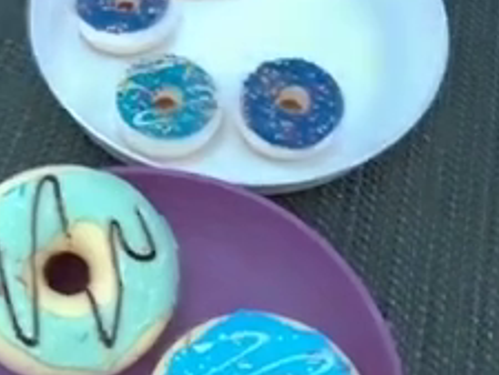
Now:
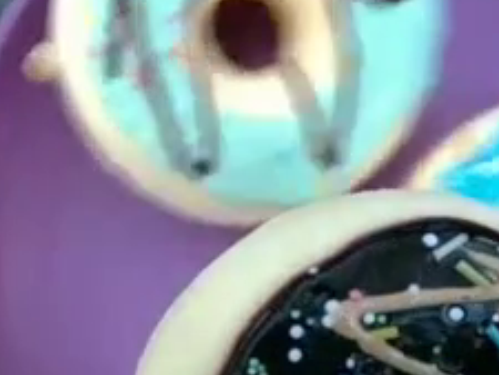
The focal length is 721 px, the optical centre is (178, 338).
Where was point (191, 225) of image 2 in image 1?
out of view
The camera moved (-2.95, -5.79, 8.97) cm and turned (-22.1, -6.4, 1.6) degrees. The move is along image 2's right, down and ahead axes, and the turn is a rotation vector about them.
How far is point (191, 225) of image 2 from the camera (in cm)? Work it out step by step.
In image 1: out of view, so can't triangulate
Depth by eye ~ 17.7 cm
